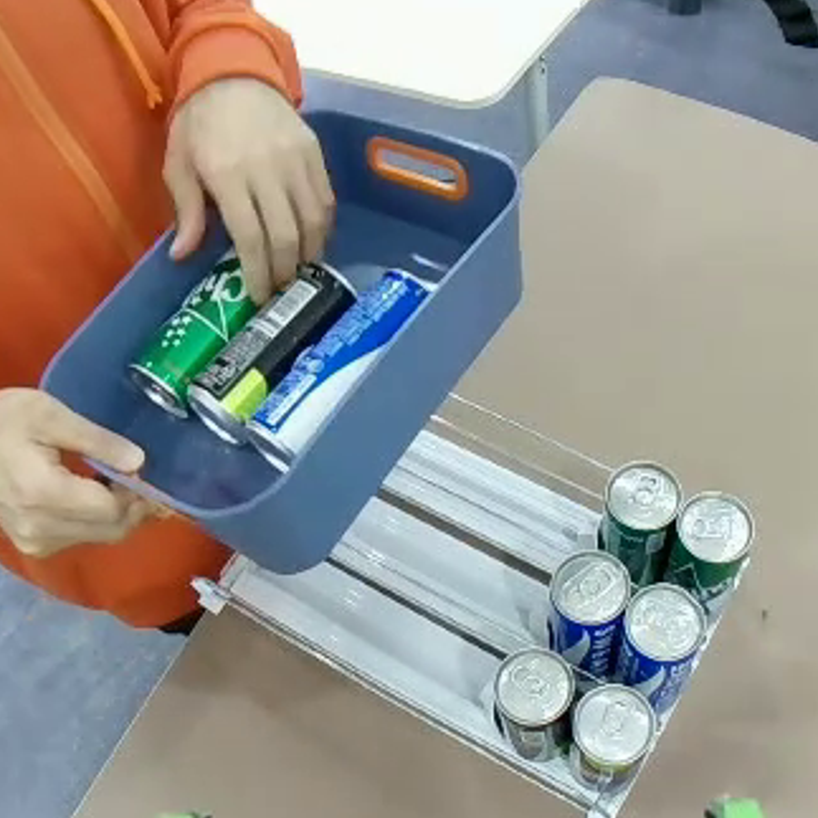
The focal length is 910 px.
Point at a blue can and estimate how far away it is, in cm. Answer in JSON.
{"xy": [664, 634], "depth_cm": 55.9}
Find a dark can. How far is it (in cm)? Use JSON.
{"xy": [315, 300], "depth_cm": 53.0}
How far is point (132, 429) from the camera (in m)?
0.564
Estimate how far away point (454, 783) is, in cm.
67.0
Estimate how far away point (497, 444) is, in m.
0.787
